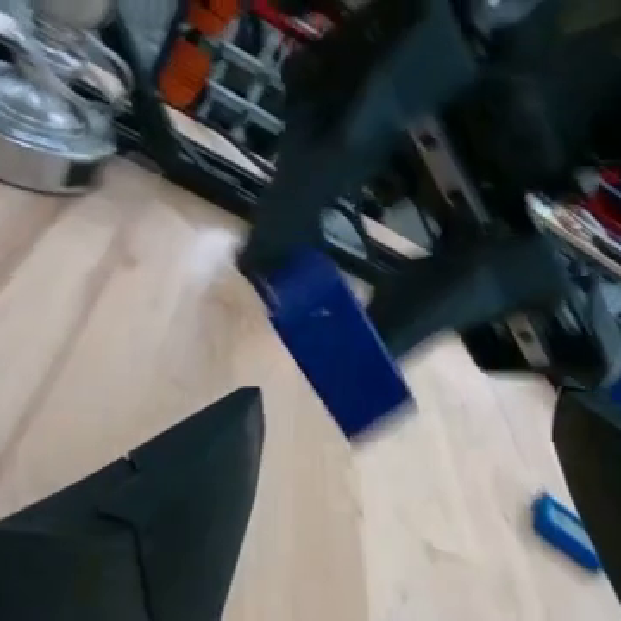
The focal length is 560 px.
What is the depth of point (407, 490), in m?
0.370
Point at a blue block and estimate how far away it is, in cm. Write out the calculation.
Pixel: (318, 313)
Opposite edges: (285, 265), (381, 419)
Apparent span = √((381 - 285)² + (419 - 265)²) = 181 px
Real span ≈ 3.9 cm
Depth = focal length × real span / apparent span = 560 × 3.9 / 181 = 12.1 cm
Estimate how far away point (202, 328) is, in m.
0.376
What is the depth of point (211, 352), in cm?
36.3
